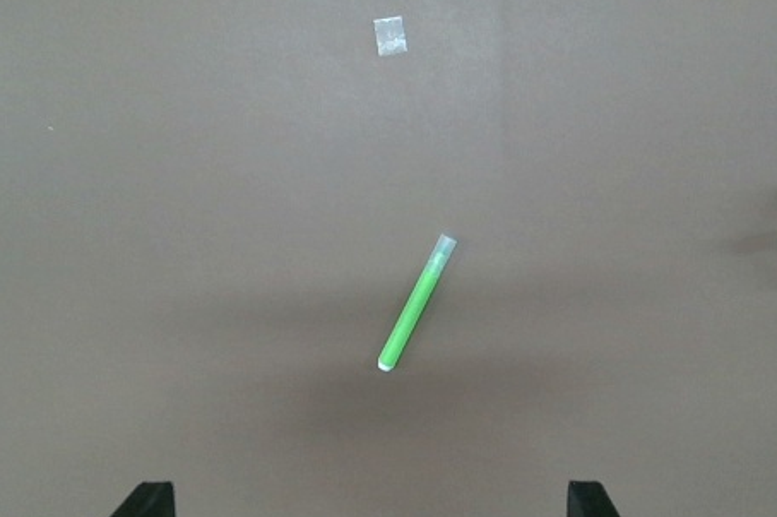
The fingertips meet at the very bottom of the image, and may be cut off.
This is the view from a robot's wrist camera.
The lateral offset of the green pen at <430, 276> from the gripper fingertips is 2.3 cm right.
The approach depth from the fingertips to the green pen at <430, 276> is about 41.3 cm.
